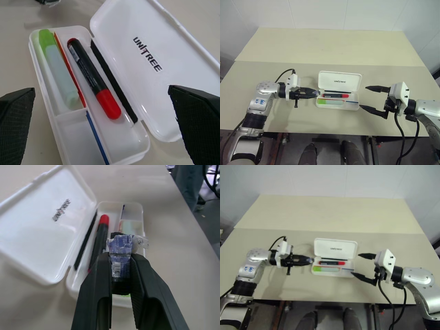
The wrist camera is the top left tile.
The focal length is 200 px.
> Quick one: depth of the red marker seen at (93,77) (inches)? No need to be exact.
10 inches
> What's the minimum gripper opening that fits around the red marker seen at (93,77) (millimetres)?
17 millimetres
